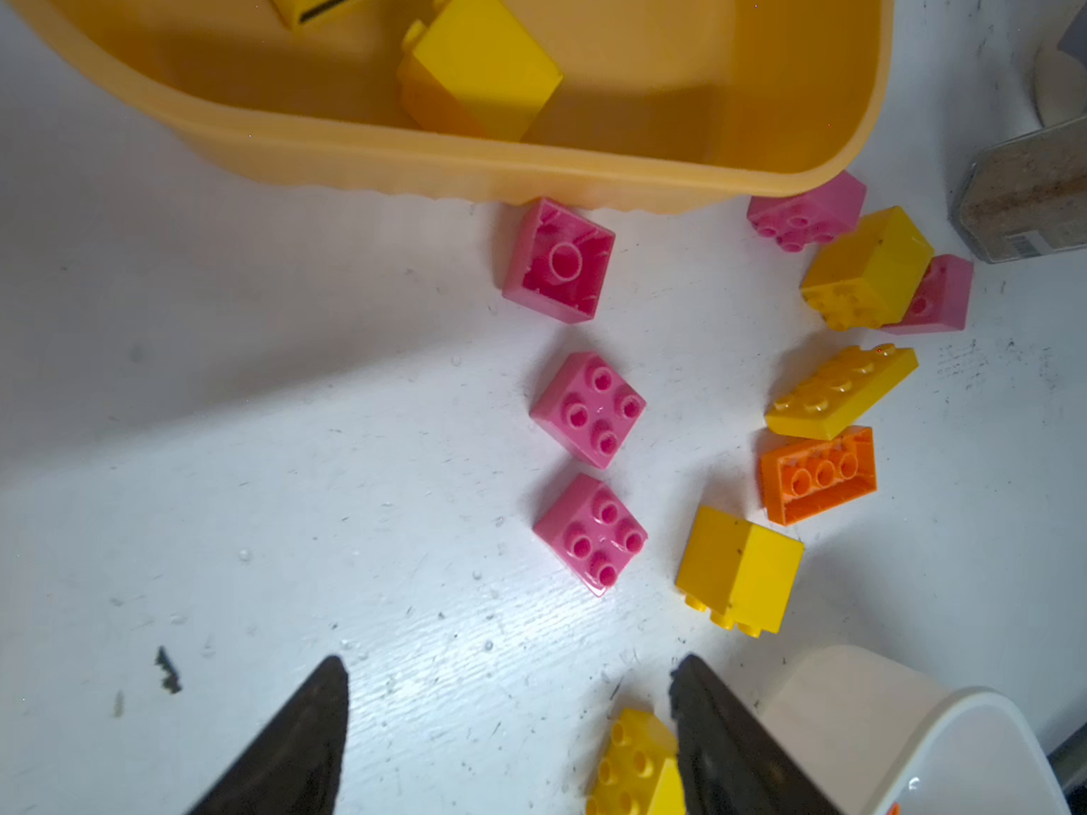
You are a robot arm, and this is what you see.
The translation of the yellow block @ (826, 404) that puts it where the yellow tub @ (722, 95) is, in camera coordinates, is 48 mm left, 127 mm up and 4 mm back.
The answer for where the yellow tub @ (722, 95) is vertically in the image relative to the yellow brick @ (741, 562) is up.
